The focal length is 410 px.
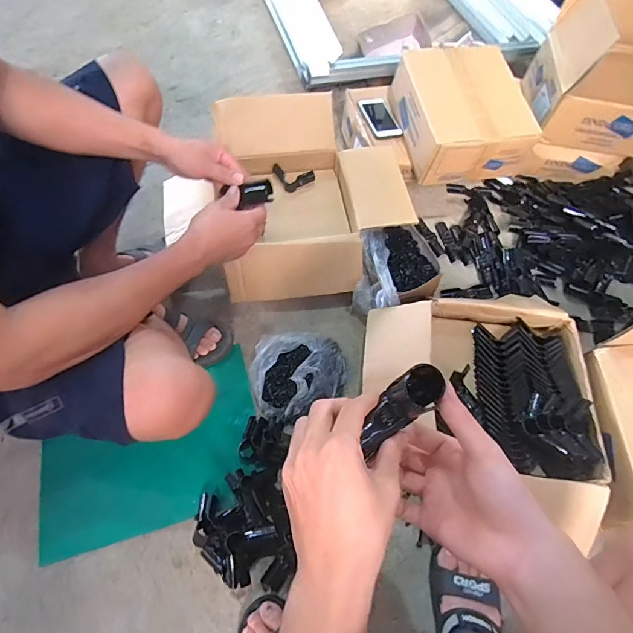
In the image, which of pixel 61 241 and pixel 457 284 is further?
pixel 457 284

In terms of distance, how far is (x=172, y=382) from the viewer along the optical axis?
0.47 metres

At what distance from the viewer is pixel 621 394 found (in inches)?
28.38

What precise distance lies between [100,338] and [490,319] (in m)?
0.72

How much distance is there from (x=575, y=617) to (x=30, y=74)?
2.844 feet

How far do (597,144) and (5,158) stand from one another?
1310mm

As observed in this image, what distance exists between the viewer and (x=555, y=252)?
0.99 metres

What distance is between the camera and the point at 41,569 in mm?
679

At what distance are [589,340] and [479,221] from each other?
392 mm

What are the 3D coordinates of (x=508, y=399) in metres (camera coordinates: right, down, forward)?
(0.350, 0.152, 0.743)

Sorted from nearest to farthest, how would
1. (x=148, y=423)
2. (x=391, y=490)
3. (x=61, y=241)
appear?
(x=391, y=490) → (x=148, y=423) → (x=61, y=241)

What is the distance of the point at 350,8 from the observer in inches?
59.15

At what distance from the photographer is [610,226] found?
997 millimetres

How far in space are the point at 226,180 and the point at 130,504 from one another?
23.93 inches

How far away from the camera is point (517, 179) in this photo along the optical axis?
1163 mm

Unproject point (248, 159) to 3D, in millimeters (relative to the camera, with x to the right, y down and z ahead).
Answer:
(-170, -393, 1019)

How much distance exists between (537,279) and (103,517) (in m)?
1.06

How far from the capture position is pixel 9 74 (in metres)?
0.58

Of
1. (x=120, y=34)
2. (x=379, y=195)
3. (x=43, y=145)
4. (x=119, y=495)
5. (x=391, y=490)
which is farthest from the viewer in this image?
(x=120, y=34)

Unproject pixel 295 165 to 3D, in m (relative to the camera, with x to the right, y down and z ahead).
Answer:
(-0.053, -0.381, 1.029)

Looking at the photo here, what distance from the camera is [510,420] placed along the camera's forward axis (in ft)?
2.33

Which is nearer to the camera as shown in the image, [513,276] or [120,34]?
[513,276]

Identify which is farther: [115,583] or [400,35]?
[400,35]
